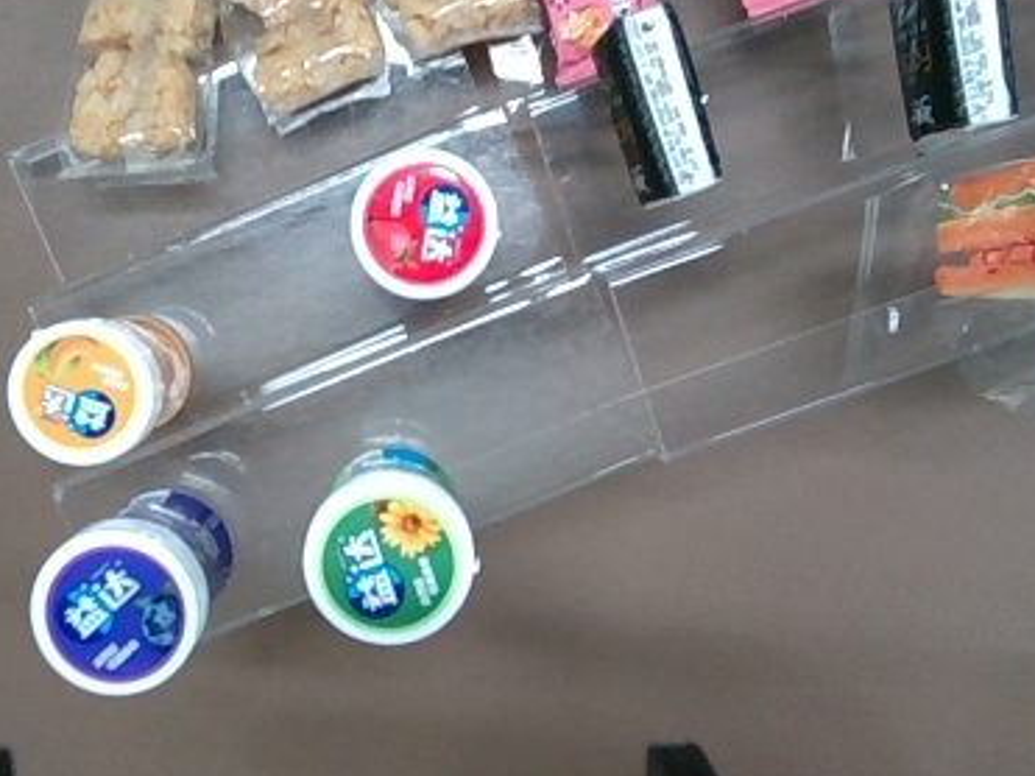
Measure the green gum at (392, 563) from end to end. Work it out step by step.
Real span ≈ 5.8 cm
Opposite edges: (340, 476), (433, 632)
Span in pixels = √((433 − 340)² + (632 − 476)²) = 182 px
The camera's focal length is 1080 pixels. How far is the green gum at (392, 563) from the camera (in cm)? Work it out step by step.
Depth = focal length × real span / span in pixels = 1080 × 5.8 / 182 = 34.4 cm
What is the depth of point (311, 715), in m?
0.587
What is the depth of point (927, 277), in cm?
56.0
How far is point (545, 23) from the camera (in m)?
0.505
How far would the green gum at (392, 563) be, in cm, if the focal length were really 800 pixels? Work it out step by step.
Depth = focal length × real span / span in pixels = 800 × 5.8 / 182 = 25.5 cm
